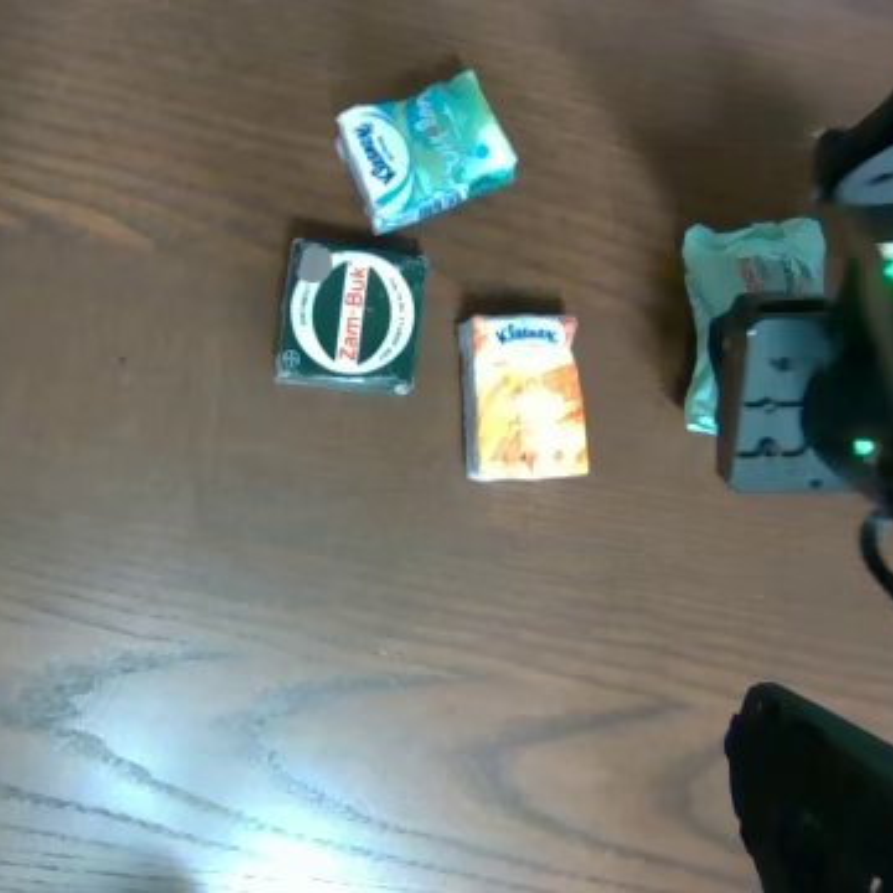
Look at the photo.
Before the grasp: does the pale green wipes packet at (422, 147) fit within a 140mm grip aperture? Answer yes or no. Yes.
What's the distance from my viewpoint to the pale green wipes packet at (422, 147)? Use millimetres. 357mm.
